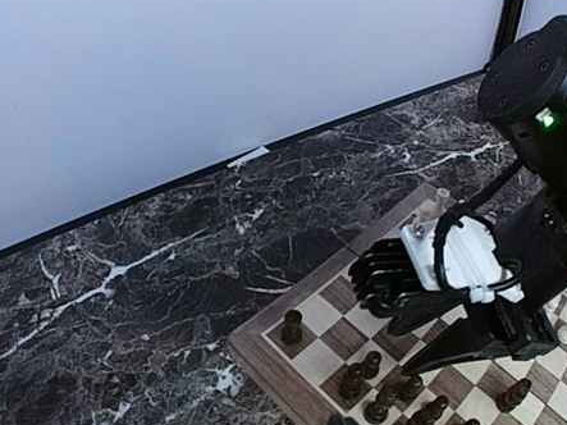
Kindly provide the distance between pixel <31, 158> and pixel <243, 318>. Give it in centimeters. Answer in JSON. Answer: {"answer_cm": 27.5}
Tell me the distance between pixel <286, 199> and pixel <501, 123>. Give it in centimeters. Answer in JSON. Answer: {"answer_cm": 32.5}
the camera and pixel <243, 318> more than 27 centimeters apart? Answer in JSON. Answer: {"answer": true}
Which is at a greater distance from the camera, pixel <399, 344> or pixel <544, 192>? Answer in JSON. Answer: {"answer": "pixel <399, 344>"}
